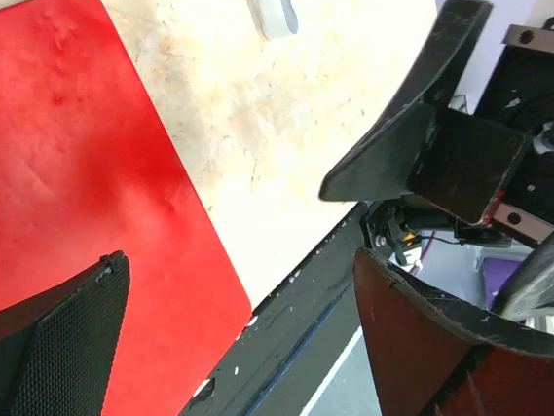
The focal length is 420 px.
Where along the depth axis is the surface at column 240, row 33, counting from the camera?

The depth is 32.1 centimeters.

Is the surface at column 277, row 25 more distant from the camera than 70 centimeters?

Nope

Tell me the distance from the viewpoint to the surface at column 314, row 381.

40.5 centimeters or so.

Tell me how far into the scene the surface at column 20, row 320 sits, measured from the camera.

Maybe 8.0 centimeters.

